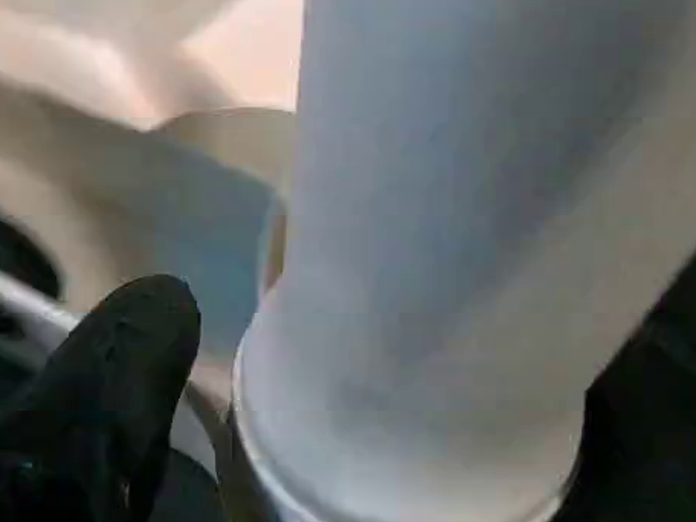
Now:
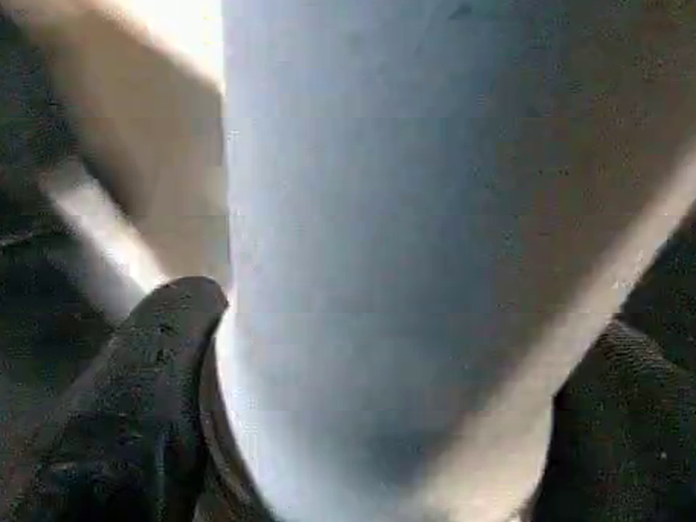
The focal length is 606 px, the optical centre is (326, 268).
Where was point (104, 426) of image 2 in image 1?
on the gripper
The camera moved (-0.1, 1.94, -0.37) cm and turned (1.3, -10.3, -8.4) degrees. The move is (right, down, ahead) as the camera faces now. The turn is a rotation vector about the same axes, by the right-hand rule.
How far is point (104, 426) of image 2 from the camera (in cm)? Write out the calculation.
Match in image 1: it moves with the camera, so can't triangulate
Depth by eye ≈ 7.4 cm
